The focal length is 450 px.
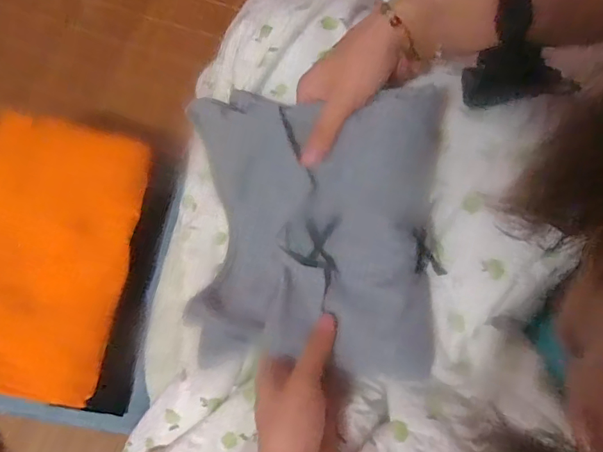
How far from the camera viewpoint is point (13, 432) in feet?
1.720

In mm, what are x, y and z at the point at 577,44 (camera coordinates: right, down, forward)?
(221, -146, 353)

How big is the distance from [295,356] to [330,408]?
0.182 ft

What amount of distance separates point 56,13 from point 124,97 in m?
0.161

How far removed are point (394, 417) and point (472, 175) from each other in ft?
0.705

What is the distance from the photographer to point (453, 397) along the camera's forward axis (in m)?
0.369

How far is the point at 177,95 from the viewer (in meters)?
0.638

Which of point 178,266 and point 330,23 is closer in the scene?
point 330,23

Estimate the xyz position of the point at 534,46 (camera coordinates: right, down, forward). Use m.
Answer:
(0.187, -0.144, 0.354)

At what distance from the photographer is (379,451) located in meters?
0.352

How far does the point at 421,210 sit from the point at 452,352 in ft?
0.410

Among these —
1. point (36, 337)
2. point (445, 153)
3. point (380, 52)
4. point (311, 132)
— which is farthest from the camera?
point (36, 337)

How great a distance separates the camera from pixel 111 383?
0.509 metres

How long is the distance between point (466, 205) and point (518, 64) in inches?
4.73

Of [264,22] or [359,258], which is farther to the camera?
[264,22]

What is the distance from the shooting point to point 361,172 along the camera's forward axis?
0.356 m

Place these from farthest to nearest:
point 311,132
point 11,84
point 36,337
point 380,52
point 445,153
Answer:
1. point 11,84
2. point 36,337
3. point 445,153
4. point 311,132
5. point 380,52

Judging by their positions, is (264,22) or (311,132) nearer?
(311,132)

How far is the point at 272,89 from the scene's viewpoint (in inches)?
16.31

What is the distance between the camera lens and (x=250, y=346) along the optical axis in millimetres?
376

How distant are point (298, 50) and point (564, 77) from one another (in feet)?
0.740

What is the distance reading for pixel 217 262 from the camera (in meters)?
0.470

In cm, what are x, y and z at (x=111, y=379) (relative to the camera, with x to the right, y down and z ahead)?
(-21.0, 17.1, 51.1)
